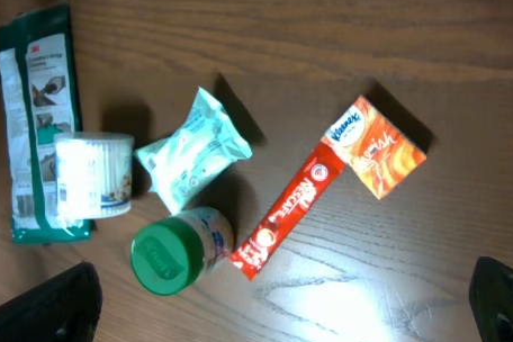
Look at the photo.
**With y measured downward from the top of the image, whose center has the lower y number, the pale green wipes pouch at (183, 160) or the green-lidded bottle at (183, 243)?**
the pale green wipes pouch

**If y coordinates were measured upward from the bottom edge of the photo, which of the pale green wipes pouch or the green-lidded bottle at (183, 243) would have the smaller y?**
the green-lidded bottle

